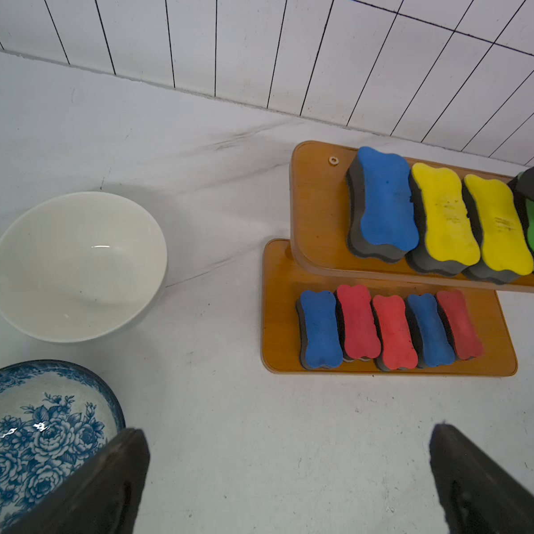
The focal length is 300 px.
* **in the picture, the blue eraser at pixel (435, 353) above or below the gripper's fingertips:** Above
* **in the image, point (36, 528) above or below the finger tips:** Below
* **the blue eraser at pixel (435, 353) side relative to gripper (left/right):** Right
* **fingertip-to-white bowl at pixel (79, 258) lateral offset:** Left 18.7 cm
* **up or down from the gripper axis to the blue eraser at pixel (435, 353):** Down
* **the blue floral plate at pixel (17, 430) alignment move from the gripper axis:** Left 19.0 cm / down 10.7 cm
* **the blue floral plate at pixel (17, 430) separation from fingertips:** 23.3 cm
